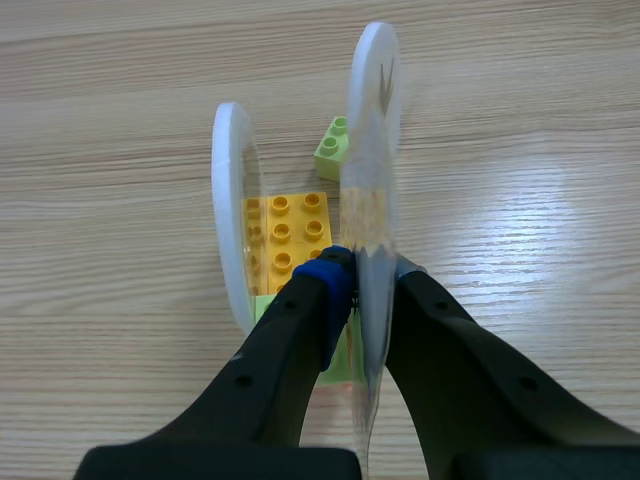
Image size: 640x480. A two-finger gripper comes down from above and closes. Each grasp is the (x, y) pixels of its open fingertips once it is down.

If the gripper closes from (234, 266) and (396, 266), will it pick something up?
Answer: No

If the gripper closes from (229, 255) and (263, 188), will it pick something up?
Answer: No

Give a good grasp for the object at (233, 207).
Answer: [[207, 222], [287, 217]]

